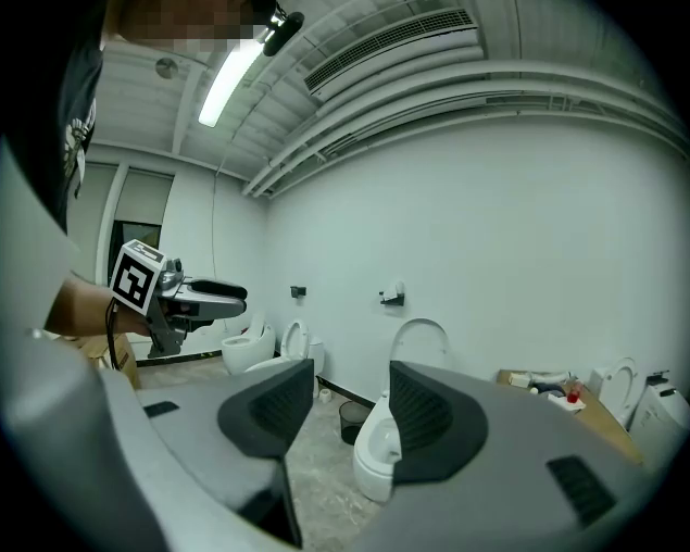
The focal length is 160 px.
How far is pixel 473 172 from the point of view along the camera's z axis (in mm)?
913

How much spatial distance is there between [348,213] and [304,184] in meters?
1.02

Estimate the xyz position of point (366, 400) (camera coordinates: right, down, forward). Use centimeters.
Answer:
(20.4, 117.8, 131.8)

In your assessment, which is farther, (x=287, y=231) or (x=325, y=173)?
(x=287, y=231)

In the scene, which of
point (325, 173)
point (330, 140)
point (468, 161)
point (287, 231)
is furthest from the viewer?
point (287, 231)

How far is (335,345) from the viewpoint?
1.60 meters

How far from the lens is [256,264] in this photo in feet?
8.42

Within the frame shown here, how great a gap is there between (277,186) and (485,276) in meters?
3.10

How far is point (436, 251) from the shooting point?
42.73 inches

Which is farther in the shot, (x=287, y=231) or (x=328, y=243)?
(x=287, y=231)

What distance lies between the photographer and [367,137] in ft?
4.80

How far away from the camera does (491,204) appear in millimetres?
847

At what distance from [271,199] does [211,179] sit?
1068 millimetres

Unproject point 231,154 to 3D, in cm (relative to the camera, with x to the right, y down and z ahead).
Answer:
(-163.7, -176.6, 179.7)

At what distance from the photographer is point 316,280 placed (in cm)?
181.2

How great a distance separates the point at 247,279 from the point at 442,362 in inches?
108.03

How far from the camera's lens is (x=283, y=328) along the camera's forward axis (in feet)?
7.22

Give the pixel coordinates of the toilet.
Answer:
[372, 453]
